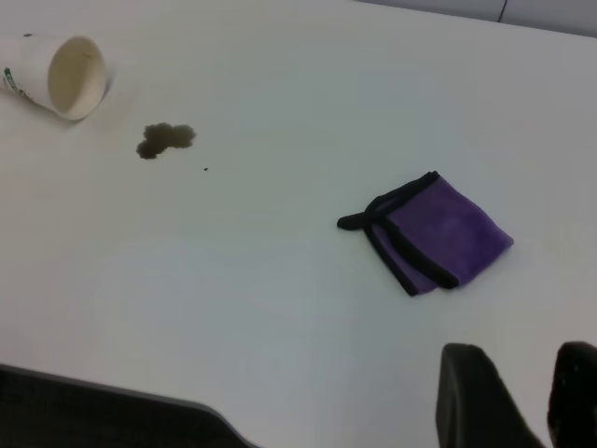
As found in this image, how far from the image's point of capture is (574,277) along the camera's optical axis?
536 mm

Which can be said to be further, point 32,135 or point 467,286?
point 32,135

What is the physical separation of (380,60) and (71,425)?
0.519 m

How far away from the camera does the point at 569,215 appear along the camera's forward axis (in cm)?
57.5

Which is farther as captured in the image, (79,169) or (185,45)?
(185,45)

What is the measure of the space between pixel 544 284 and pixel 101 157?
18.13 inches

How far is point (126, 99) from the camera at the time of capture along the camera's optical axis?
0.653m

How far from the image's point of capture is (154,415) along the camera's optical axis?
1.507 ft

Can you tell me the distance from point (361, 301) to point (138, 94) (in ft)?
1.165

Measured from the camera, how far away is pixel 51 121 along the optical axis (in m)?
0.631

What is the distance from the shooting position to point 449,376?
112 mm

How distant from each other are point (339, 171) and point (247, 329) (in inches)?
7.88

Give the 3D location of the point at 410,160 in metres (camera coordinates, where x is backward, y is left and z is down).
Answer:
(-0.611, -0.126, -0.074)

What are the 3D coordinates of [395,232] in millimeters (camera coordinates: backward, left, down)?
(-546, -99, 4)

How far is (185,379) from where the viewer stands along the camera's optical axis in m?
0.476

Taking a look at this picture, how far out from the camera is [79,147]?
0.612 m

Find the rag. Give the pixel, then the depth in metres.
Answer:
(438, 230), 0.550 metres

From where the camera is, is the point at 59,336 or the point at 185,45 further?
the point at 185,45
